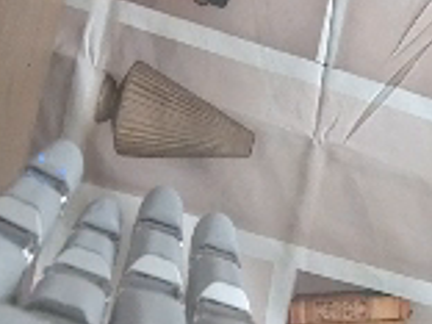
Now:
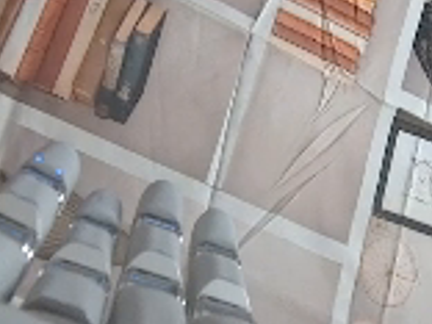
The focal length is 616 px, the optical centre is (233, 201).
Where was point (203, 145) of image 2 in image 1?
[310, 20]
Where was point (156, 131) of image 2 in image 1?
[259, 11]
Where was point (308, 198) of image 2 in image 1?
[430, 64]
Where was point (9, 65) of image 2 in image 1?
out of view
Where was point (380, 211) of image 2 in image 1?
out of view
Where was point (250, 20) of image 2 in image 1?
out of view
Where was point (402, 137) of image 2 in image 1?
out of view
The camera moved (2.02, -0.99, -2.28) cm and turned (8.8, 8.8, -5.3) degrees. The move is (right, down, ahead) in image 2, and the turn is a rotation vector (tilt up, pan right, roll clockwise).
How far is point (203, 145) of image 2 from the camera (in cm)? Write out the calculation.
Match in image 1: (310, 20)
Lens distortion: small, but non-square pixels can throw off triangulation
Depth ≈ 58.6 cm
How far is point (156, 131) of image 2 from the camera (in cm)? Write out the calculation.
Match in image 1: (259, 11)
Lens distortion: small, but non-square pixels can throw off triangulation
Depth ≈ 57.6 cm
